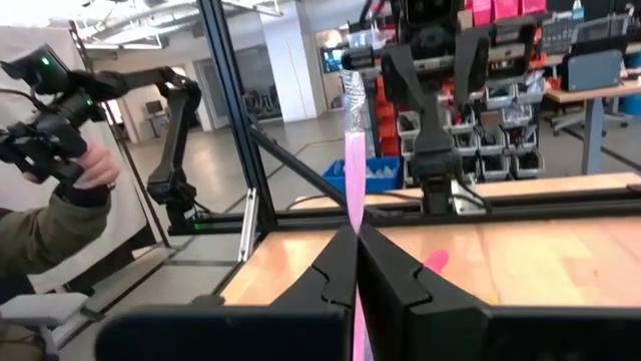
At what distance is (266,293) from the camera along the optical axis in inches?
20.35

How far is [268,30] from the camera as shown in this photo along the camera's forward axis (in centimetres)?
515.8

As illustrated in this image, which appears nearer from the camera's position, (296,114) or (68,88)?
(68,88)

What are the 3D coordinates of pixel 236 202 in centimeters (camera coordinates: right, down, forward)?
(-77.9, 17.7, 298.3)

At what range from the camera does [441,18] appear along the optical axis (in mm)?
332

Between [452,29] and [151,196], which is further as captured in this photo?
[151,196]

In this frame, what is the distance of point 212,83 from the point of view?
5.10 metres

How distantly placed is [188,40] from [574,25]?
4.87 m

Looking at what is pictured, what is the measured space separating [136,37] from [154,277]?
410.6 cm

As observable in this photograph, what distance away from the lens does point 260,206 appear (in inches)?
27.62

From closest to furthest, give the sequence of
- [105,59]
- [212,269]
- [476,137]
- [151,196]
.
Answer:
[151,196] → [476,137] → [212,269] → [105,59]

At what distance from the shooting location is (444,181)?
59.3cm

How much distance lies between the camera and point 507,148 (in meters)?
1.98

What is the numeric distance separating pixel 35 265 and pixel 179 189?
1.109ft

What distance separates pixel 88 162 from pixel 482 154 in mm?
2061

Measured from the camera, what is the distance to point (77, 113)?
563 mm

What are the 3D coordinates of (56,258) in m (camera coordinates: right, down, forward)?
(-0.582, 0.165, 0.706)
